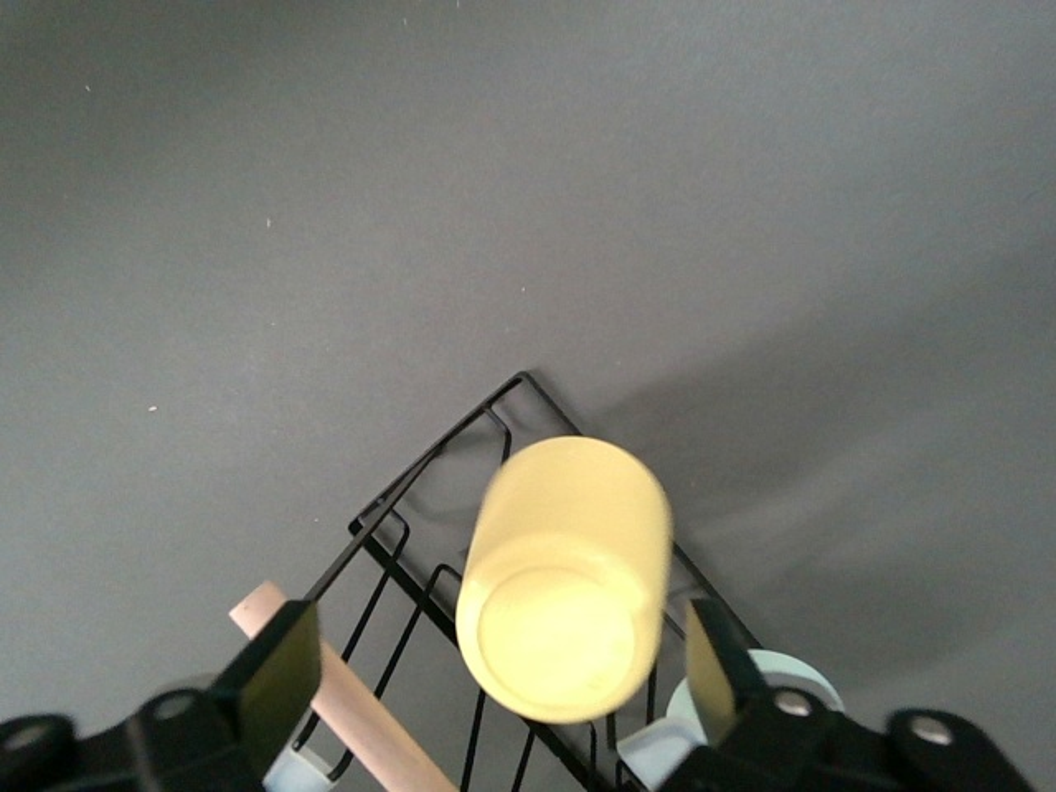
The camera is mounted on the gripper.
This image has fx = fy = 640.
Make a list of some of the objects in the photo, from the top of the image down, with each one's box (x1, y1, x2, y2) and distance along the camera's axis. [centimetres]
- black wire dish rack: [307, 371, 726, 792], 36.0 cm
- yellow cup: [455, 437, 672, 723], 18.8 cm
- wooden rolling pin: [229, 582, 455, 792], 17.0 cm

